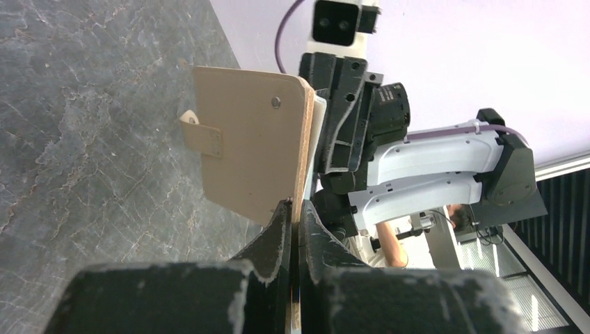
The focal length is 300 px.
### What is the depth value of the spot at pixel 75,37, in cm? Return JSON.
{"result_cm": 24.6}

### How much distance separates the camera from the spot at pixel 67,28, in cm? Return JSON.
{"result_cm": 24.1}

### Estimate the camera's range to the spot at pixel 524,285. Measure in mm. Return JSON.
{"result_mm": 3796}

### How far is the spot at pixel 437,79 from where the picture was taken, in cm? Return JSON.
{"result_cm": 68.9}

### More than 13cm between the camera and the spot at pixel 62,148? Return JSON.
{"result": true}

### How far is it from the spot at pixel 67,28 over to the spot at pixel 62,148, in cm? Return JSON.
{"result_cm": 10.8}

